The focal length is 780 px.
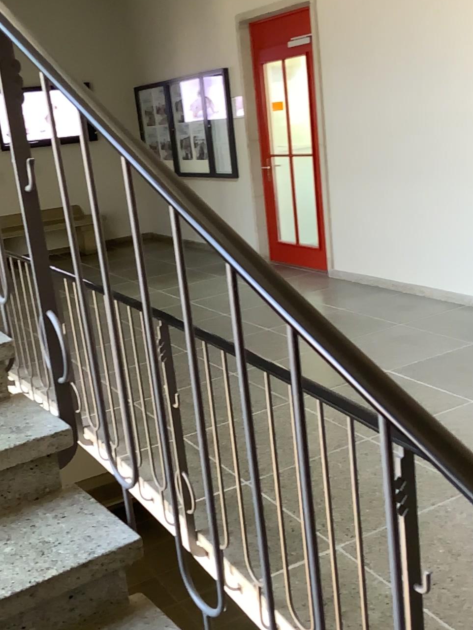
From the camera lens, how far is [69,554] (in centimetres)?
157

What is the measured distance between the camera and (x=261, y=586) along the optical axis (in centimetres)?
259

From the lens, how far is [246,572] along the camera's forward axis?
107 inches

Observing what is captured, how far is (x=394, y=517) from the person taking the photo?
116cm

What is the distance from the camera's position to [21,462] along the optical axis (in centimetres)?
178

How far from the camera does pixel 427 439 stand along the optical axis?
0.94 m

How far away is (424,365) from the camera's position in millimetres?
4556

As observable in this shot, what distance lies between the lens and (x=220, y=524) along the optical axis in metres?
2.75
